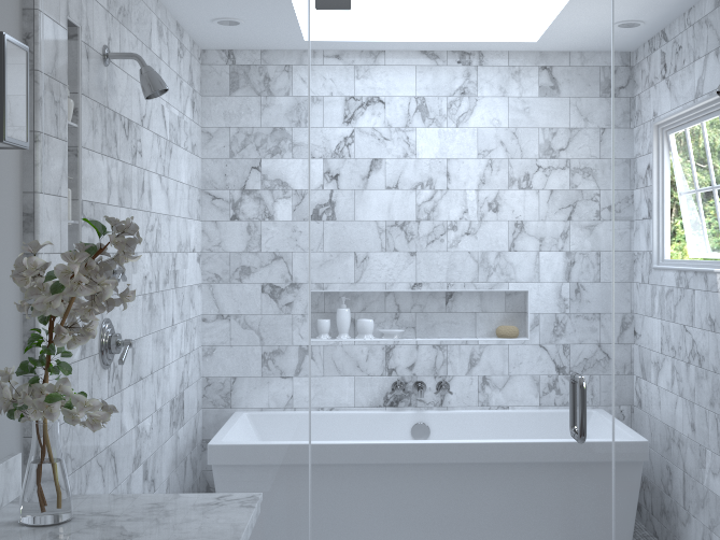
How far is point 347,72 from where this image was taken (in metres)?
7.63

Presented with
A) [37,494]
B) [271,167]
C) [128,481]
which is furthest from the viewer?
[271,167]

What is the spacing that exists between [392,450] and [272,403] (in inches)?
50.1

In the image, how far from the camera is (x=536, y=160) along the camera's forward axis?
7.23 metres

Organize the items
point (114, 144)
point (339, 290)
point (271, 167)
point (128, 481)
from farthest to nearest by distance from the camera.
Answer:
point (271, 167)
point (339, 290)
point (114, 144)
point (128, 481)

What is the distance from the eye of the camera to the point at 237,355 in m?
6.77

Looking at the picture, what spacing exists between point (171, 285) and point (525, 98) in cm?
312

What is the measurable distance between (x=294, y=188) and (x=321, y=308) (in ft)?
3.21

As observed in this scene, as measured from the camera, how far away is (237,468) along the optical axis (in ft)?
19.0

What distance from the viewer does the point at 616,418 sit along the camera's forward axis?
6233 millimetres

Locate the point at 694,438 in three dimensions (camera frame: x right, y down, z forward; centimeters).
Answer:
(203, 102, 573)

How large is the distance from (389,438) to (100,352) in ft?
6.51

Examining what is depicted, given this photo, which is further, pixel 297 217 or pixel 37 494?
pixel 297 217

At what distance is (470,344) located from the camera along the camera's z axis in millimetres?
6591

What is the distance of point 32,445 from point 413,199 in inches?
199

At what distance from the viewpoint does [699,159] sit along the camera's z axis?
22.0 ft

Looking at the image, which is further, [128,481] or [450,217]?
[450,217]

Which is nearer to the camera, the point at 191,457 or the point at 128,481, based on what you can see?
the point at 128,481

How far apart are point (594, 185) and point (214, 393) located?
3.20m

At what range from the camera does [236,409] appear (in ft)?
21.8

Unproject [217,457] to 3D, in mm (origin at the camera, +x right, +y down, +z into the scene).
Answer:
(-854, 1131, 5822)

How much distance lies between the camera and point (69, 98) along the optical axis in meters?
6.11

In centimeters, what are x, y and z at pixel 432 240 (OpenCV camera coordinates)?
(53, -22, 693)
